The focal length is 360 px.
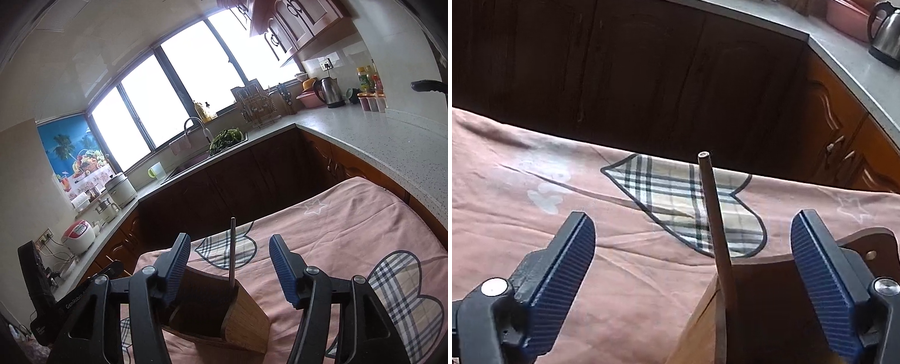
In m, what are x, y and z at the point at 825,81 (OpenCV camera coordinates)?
(0.443, -0.287, 0.975)

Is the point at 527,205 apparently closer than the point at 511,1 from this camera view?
Yes

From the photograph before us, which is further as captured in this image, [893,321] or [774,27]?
[774,27]

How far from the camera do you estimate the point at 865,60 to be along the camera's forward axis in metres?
1.078

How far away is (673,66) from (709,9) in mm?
231

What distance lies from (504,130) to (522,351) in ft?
1.297

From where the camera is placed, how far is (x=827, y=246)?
9.8 centimetres

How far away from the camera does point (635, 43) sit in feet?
3.661

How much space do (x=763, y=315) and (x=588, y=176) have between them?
26.8 cm

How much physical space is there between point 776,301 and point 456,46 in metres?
1.343

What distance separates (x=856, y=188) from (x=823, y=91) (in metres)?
0.340

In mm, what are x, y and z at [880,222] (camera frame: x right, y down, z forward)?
(301, 71, 476)

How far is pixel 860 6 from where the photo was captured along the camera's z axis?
127.7cm

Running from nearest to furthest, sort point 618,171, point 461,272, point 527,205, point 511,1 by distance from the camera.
point 461,272, point 527,205, point 618,171, point 511,1

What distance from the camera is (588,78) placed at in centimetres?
119.5

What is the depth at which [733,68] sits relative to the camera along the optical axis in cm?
117.9

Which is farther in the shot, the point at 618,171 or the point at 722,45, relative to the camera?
the point at 722,45

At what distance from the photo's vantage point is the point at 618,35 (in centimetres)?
109.4

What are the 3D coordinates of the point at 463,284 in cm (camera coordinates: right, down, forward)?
(-17.6, 9.2, 25.8)

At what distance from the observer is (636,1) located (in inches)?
40.14

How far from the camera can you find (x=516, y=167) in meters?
0.374

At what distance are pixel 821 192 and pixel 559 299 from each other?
471mm

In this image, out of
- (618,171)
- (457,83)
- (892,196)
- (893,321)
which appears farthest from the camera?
(457,83)
